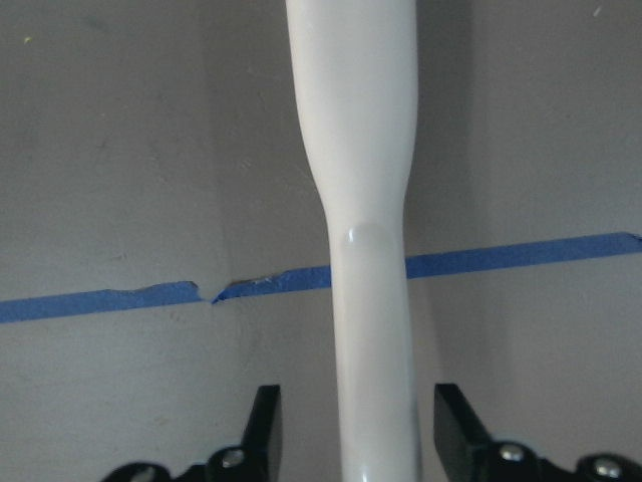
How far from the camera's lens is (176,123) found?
0.19 m

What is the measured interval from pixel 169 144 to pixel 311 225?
0.224 ft

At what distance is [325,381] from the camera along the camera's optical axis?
20.9cm

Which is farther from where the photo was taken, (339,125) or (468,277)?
(468,277)

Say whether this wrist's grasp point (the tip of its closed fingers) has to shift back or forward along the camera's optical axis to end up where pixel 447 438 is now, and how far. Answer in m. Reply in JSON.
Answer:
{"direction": "back", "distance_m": 0.024}

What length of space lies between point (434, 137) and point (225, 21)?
9.7cm

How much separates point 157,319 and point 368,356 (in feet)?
0.36

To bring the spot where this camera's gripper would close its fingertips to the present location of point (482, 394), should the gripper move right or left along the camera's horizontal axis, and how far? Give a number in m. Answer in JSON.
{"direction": "right", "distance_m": 0.059}

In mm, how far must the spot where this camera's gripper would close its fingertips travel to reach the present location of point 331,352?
49

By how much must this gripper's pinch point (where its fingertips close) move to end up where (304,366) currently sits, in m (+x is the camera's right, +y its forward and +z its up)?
(-0.021, 0.048, 0.003)

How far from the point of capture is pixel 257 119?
7.52 inches

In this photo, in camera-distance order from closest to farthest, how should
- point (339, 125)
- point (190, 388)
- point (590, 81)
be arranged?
point (339, 125)
point (590, 81)
point (190, 388)

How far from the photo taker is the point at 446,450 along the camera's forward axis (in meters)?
0.14

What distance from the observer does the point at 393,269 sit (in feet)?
0.46

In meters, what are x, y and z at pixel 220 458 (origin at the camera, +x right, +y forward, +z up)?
(-0.025, 0.109, -0.052)

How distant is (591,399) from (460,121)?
0.456 ft

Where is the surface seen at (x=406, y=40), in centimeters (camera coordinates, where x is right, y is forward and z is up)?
(2.4, 14.0, 5.9)

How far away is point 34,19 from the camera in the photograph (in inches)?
7.30

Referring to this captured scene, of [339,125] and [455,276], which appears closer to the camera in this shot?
[339,125]

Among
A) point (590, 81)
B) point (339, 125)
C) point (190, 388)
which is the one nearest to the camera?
point (339, 125)

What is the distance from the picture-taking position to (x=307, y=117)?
0.463 ft

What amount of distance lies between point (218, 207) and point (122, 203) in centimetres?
4.1

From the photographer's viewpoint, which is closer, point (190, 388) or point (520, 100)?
point (520, 100)

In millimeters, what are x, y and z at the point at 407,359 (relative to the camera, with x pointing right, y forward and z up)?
(24, 141, -37)

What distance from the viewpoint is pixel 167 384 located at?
21.0 cm

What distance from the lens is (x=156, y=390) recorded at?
8.28 inches

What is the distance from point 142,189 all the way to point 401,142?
0.376ft
